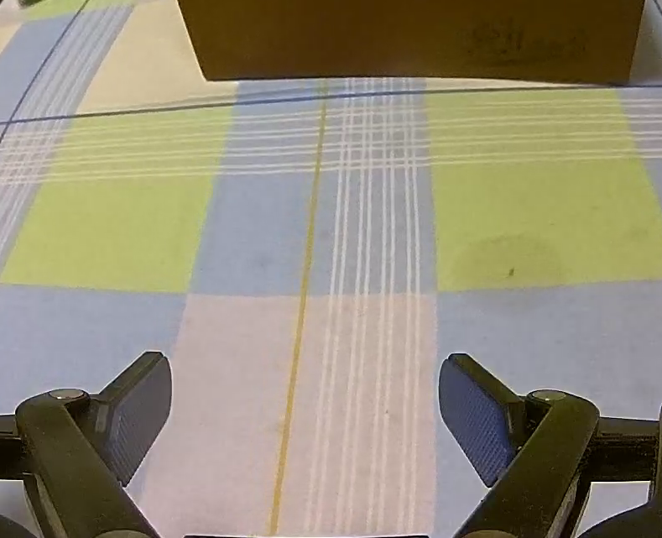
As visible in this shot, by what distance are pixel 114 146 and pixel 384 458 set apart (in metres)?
0.317

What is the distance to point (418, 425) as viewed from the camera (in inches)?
12.07

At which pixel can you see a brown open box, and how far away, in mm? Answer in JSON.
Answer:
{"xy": [417, 13], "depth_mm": 409}

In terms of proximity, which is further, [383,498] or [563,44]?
[563,44]

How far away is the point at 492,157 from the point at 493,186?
0.089 ft

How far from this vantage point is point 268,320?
0.355m

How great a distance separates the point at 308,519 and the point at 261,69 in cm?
33.8

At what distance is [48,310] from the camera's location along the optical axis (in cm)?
37.8

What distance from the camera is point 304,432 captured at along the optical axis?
0.312 metres

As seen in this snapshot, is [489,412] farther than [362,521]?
No

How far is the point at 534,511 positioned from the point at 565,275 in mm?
299

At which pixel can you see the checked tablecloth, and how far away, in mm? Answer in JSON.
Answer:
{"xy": [350, 222], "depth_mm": 390}

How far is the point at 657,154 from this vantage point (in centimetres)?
38.6

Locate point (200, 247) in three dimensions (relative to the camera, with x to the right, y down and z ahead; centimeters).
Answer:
(-8.2, -1.3, 39.3)

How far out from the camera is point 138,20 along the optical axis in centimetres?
57.0

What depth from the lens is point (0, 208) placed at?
441 mm

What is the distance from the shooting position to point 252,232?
395 mm

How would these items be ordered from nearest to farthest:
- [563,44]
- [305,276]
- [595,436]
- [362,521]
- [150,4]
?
[595,436]
[362,521]
[305,276]
[563,44]
[150,4]

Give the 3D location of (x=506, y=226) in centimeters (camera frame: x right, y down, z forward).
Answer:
(10.6, -2.5, 37.1)
